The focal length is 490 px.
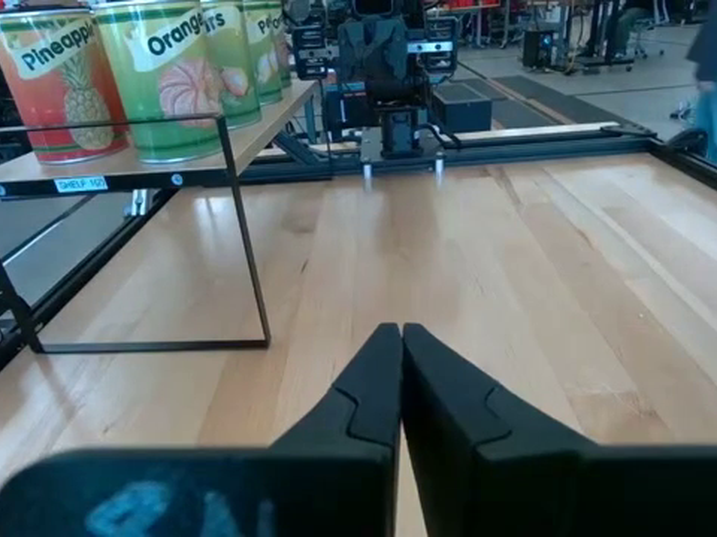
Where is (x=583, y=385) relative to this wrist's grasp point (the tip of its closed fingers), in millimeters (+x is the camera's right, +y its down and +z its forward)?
(136, 58, 206)

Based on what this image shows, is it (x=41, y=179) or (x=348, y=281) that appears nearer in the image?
(x=41, y=179)

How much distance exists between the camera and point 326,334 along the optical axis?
387 mm

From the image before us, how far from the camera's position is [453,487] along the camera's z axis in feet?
0.244

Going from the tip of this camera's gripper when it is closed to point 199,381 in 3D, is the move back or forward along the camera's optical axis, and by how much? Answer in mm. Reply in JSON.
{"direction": "forward", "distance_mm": 242}

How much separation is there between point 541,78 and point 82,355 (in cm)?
613.3

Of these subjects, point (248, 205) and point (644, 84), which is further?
point (644, 84)

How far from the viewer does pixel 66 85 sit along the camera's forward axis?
1.105ft

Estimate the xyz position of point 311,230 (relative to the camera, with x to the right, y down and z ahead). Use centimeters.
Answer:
(-5.5, -4.5, 57.1)

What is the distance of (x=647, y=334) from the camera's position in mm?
354

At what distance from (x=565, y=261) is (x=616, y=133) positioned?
0.415 meters

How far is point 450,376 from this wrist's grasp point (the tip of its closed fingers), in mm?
31

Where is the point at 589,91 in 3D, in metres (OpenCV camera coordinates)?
(2.317, -1.776, 4.824)

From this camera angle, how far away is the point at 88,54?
34.5 cm

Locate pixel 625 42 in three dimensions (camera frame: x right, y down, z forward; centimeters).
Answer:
(332.8, -282.3, 597.6)

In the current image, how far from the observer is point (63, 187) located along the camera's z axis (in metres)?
0.328

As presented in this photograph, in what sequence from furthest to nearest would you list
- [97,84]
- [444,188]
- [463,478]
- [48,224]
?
[48,224] → [444,188] → [97,84] → [463,478]

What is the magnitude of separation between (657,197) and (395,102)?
368 mm

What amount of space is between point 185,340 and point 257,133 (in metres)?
0.179

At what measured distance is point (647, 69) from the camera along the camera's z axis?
5.456 metres

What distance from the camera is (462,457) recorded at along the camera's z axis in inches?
2.70

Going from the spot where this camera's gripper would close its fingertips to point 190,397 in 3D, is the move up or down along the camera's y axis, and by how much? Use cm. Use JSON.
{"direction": "down", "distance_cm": 7.2}

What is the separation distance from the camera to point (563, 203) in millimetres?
579

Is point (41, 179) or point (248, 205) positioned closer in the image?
point (41, 179)

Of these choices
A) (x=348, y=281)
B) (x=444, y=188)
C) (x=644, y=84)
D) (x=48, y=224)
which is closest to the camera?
(x=348, y=281)

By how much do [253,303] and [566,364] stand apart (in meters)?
0.263

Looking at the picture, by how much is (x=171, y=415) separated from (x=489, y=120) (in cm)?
250.7
